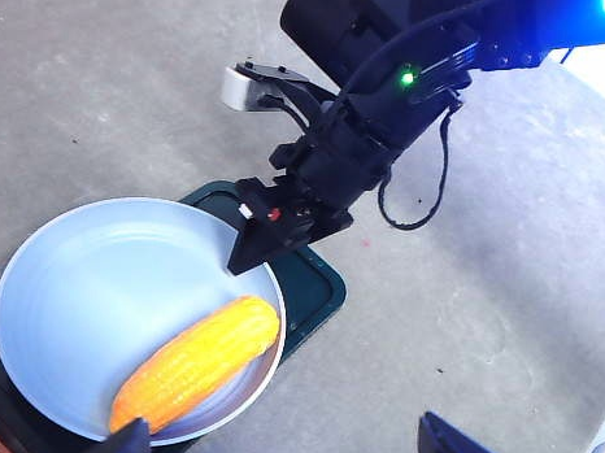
> I need the width of the corn seen at [196, 364].
1: 0.083 meters
2: 0.150 meters
3: 0.046 meters
4: 0.271 meters
3
> Along whichever side is longest, how long is the corn seen at [196, 364]?
1: 0.198 meters
2: 0.137 meters
3: 0.067 meters
4: 0.096 meters
2
> How far is the corn seen at [196, 364] from me, looking through this camera?
1: 0.182 meters
2: 0.397 meters
3: 0.867 meters
4: 1.893 meters
2
> Estimate depth: the plate seen at [82, 303].
1: 0.256 meters
2: 0.446 meters
3: 0.776 meters
4: 1.350 meters
2
